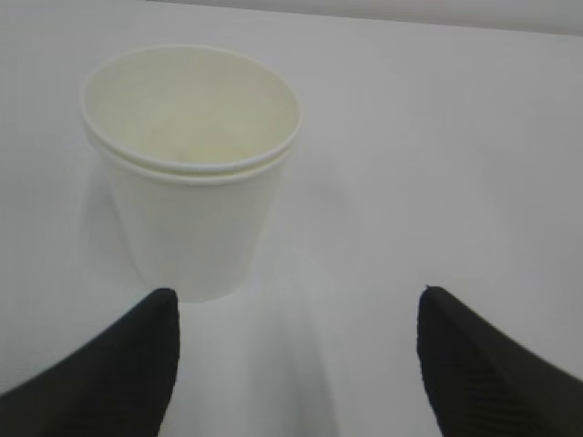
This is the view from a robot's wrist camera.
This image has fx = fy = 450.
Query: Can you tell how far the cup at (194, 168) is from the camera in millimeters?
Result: 132mm
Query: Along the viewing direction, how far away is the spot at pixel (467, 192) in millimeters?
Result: 284mm
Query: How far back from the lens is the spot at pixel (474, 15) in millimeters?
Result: 506mm
